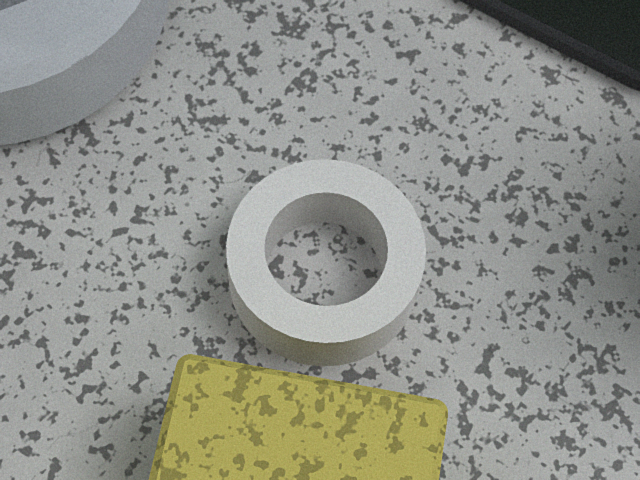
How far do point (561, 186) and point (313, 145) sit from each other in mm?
71

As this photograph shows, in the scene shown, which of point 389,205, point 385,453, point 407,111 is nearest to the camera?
point 385,453

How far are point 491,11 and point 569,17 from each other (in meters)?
0.023

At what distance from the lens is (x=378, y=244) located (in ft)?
1.083

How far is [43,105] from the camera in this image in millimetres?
330

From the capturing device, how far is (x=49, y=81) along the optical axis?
32.2 centimetres

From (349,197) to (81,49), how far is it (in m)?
0.081

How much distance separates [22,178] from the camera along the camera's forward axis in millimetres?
342

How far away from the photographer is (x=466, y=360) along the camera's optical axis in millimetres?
325

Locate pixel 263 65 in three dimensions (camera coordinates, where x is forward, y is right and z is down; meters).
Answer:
(0.360, -0.017, -0.051)

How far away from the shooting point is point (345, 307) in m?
0.310

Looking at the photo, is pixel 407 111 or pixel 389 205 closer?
pixel 389 205

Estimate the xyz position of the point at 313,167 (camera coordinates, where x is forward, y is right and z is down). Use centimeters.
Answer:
(32.5, -0.2, -1.9)

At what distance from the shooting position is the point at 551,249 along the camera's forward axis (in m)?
0.339

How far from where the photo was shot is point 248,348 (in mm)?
324

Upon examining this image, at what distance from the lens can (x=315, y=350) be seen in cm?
31.2

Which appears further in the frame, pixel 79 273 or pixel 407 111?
pixel 407 111

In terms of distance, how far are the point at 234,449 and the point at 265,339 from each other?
5.1 centimetres

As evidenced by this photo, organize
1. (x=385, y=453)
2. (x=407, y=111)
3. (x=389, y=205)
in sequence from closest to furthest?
(x=385, y=453) < (x=389, y=205) < (x=407, y=111)

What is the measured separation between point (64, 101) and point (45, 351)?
2.68 inches

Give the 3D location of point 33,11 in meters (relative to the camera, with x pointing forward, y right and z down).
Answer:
(0.324, -0.076, -0.061)

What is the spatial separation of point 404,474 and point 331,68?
137mm

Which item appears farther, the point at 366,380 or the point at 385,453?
the point at 366,380
